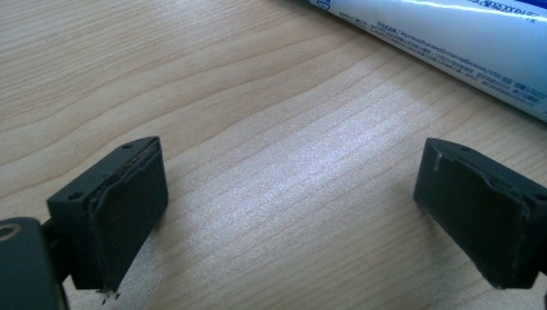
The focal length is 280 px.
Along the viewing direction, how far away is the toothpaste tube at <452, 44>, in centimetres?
about 10.9 cm
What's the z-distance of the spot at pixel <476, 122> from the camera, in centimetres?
about 11.6 cm
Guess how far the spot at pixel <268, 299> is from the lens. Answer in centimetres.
about 8.8 cm
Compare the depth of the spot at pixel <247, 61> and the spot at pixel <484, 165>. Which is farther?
the spot at pixel <247, 61>
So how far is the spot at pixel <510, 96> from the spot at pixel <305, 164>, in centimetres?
about 8.6 cm
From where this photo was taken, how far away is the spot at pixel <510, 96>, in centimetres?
about 10.9 cm
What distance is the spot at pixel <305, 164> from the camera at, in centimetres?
about 10.6 cm
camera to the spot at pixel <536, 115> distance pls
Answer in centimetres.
about 11.0 cm
